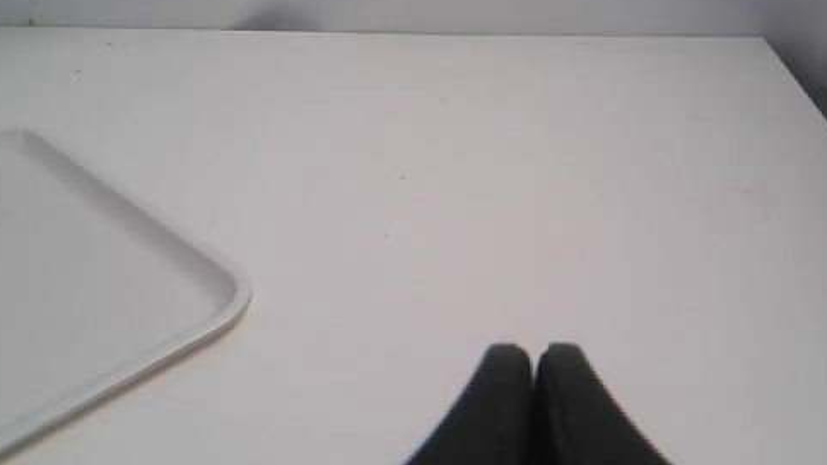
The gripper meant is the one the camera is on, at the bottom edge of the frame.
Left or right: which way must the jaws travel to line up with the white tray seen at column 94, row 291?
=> Left, judging by the image.
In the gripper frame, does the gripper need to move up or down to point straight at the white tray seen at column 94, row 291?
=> The gripper should go down.
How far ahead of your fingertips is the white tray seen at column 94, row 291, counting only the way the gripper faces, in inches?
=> Estimated 11.1 in.
